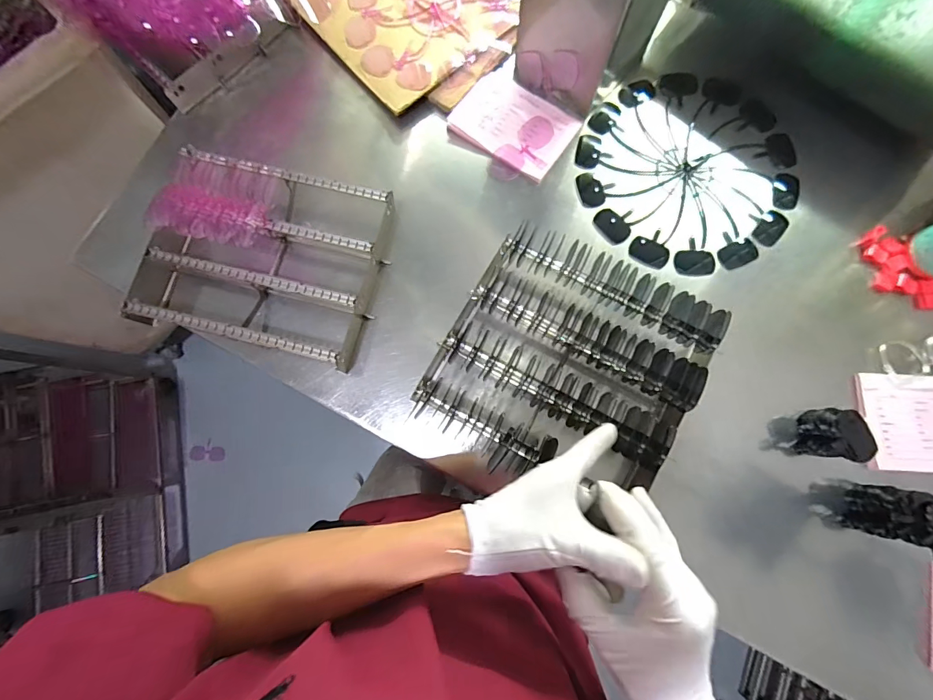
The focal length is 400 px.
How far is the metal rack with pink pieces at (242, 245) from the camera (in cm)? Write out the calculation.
Endpoints: (149, 206), (387, 264)
Actual size: about 34.5 cm
Size in the image = sqrt((387 - 149)^2 + (264 - 206)^2) = 245 px
Depth = focal length * actual size / size in the image = 400 * 34.5 / 245 = 56.3 cm
